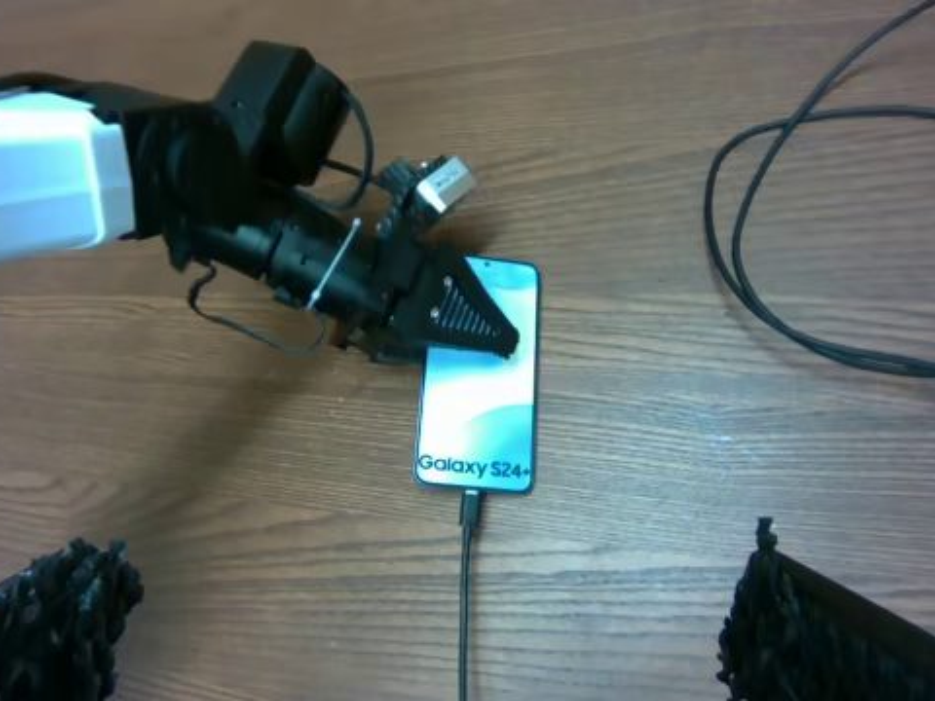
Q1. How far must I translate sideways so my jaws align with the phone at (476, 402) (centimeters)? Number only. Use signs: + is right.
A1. 2.6

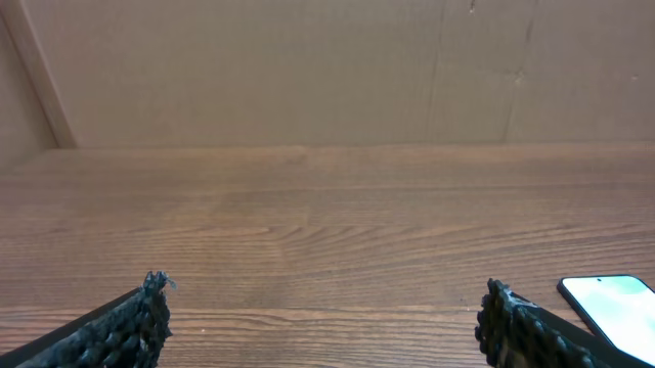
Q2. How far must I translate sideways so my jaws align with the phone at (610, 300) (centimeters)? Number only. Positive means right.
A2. 25.0

